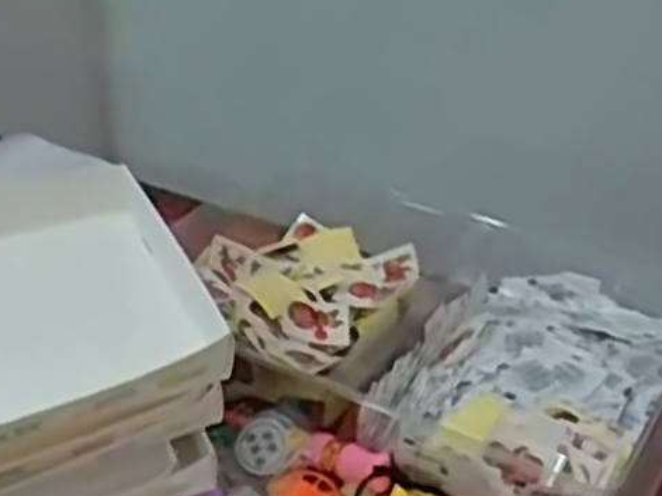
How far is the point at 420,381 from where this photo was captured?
0.572m

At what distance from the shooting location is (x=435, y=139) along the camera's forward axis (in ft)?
3.488

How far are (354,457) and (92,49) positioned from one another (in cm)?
96.1

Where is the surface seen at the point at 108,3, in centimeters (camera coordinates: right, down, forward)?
(-28.2, -31.0, 130.7)

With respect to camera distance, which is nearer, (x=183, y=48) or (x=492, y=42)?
(x=492, y=42)

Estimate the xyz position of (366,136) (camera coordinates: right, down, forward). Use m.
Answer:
(0.036, -0.117, 1.108)

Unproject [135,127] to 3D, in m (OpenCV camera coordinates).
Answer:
(-0.264, -0.164, 1.389)

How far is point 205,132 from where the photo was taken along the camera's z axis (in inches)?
52.03

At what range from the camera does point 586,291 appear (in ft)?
2.136

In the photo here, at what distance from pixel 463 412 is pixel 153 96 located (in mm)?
896

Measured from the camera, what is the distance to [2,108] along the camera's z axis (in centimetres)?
144.6

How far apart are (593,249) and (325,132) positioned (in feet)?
1.048

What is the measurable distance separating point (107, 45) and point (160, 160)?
0.169 meters

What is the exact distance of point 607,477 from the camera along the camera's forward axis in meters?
0.511

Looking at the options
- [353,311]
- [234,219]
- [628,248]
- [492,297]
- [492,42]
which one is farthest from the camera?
[628,248]

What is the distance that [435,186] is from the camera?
45.10 inches

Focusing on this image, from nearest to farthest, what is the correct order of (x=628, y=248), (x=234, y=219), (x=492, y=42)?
(x=234, y=219), (x=492, y=42), (x=628, y=248)

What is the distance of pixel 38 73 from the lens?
4.626 feet

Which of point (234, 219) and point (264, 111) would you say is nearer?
point (234, 219)

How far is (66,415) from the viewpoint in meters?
0.417

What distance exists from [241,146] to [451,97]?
1.262ft

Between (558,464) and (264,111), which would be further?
(264,111)

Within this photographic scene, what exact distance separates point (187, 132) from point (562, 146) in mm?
526
